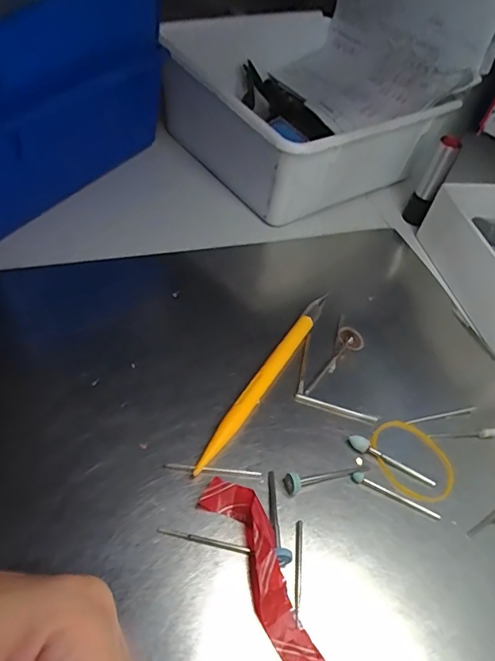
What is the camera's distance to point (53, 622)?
11.1 centimetres

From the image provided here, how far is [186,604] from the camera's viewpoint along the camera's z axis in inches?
6.59

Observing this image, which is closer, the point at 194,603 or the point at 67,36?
the point at 194,603

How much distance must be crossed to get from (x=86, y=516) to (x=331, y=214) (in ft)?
0.913

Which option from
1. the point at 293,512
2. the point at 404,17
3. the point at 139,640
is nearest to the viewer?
the point at 139,640

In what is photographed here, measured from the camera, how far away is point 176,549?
18.2 centimetres

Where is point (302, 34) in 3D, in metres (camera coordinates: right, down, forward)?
(0.047, -0.232, 0.440)

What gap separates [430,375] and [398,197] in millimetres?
166

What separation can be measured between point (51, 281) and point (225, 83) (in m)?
0.224

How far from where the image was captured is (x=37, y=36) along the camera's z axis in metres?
0.241

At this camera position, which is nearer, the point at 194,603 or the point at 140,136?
the point at 194,603

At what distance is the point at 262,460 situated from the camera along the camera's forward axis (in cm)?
21.5

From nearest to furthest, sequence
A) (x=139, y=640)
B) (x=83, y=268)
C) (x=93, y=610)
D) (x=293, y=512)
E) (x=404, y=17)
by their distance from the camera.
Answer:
(x=93, y=610)
(x=139, y=640)
(x=293, y=512)
(x=83, y=268)
(x=404, y=17)

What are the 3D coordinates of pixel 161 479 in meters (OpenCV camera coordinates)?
(-0.037, 0.066, 0.202)

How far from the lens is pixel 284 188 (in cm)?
32.5

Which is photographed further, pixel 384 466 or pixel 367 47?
pixel 367 47

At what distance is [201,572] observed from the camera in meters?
0.176

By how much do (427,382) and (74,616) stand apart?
0.263 meters

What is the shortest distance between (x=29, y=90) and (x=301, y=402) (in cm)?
18.6

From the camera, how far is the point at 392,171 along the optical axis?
39.4 centimetres

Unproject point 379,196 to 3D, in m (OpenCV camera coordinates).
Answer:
(0.106, -0.101, 0.401)

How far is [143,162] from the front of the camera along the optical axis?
392mm

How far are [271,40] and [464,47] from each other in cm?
14.4
